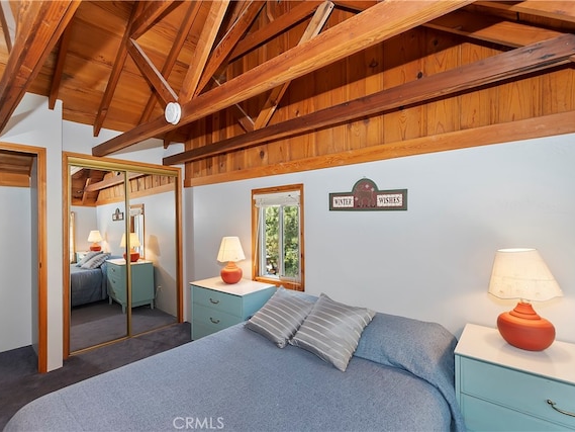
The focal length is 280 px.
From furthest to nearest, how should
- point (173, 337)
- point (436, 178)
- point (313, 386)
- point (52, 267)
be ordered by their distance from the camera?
point (173, 337)
point (52, 267)
point (436, 178)
point (313, 386)

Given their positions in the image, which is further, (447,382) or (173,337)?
(173,337)

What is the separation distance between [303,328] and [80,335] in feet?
9.11

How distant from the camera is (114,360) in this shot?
286cm

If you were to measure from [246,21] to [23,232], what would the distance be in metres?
3.56

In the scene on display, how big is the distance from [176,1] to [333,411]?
3.24 m

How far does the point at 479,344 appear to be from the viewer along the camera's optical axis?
1651 mm

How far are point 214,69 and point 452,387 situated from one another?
9.16 ft

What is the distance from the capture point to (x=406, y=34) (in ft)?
7.03

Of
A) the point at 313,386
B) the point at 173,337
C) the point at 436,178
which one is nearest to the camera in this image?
the point at 313,386

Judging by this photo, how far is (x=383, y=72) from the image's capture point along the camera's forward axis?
2256mm

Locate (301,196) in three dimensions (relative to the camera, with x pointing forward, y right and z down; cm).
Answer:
(276, 14, -19)

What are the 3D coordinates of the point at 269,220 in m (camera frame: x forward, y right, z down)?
(3.16, -0.21, 0.05)

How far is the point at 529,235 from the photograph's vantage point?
1750 millimetres

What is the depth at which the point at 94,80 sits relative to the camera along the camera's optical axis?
2.92 metres

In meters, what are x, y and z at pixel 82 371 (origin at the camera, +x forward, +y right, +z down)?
(2.66, -2.04, 1.55)

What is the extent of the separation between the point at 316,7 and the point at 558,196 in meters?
2.33

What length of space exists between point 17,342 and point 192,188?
2747 millimetres

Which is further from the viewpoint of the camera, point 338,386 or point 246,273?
point 246,273

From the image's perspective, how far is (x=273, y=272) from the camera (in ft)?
10.4

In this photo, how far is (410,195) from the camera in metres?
2.16

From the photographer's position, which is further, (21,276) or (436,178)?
(21,276)

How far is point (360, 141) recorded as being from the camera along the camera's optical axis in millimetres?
2418
